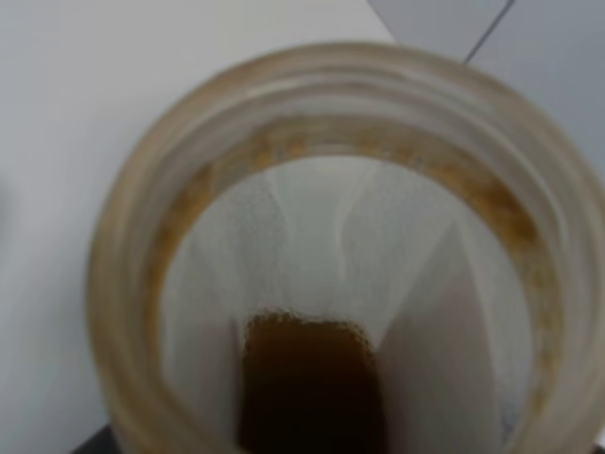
**Of point (17, 406) and point (291, 41), which has the smaller depth?**
Point (17, 406).

**Determine whether point (139, 43) or point (58, 245) is closer to the camera.**
Point (58, 245).

**Work out how far point (302, 29) is from the camera's viewpoint.**
About 18.7 in.

**Work out how far point (152, 43) is from the camera's viewpoint.**
About 16.1 in.

**How much is the distance from point (302, 29) to point (152, 43)?**
About 5.1 in.

**Depth reading at point (601, 120)?**
About 15.6 in.

**Estimate how far point (601, 120) lies from point (139, 43) in the physical scene.**
About 12.8 in.

**Tell me the distance between point (17, 406) and point (291, 41).**
About 13.0 in.

